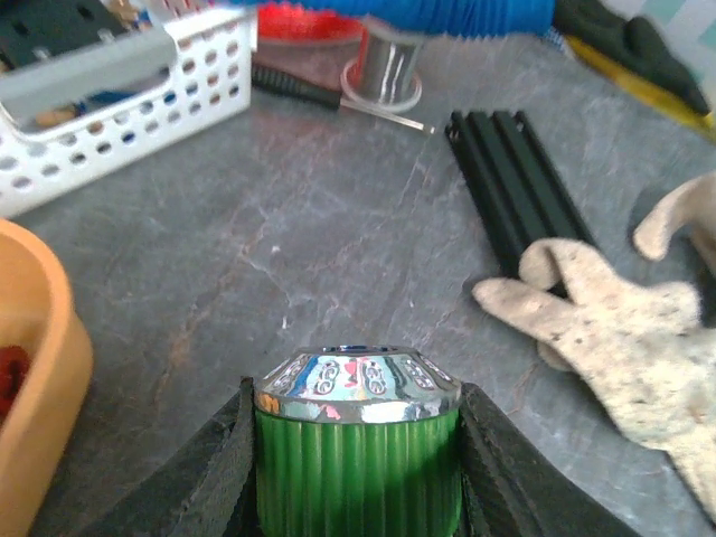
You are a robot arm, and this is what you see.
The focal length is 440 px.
camera to the work glove near (627, 324) distance pls
a. 22.8 centimetres
b. 113.5 centimetres
c. 38.9 centimetres
d. 66.4 centimetres

a

camera to the black rail near (515, 185) distance pls
a. 7.1 centimetres
b. 29.0 centimetres
c. 11.3 centimetres
d. 18.1 centimetres

b

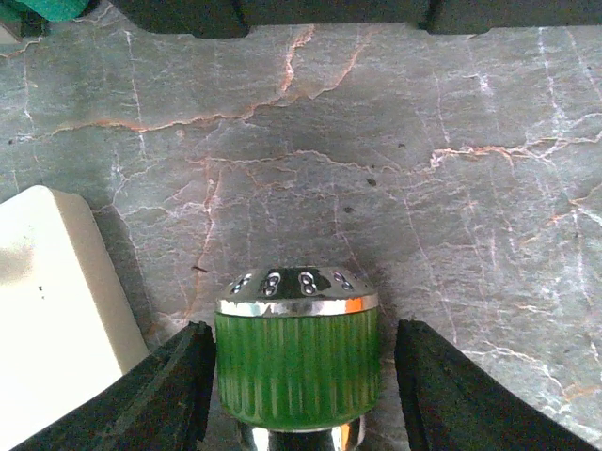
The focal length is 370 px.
camera to the spot at (360, 61) distance pls
a. 5.5 centimetres
b. 47.9 centimetres
c. 11.3 centimetres
d. 23.2 centimetres

c

camera to the chrome cap near (293, 293) distance pls
a. 8.2 centimetres
b. 13.0 centimetres

a

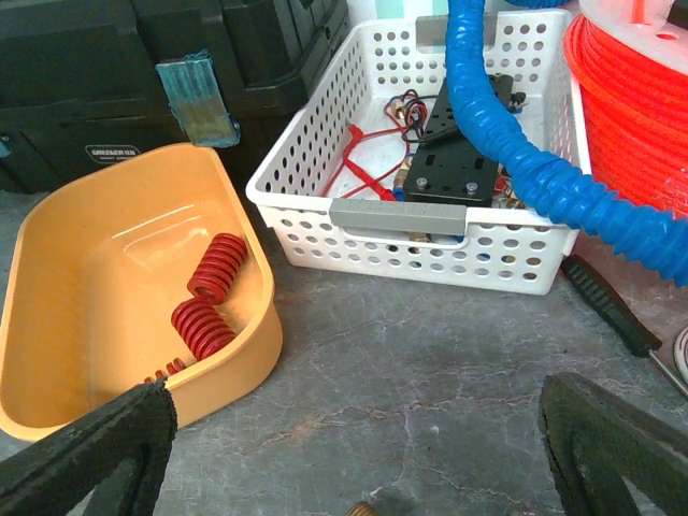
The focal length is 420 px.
camera to the white basket near (430, 231) distance pls
a. 23.6 centimetres
b. 15.8 centimetres

a

camera to the tray near (97, 280) distance pls
a. 35.8 centimetres
b. 22.1 centimetres
c. 58.2 centimetres
d. 13.6 centimetres

a

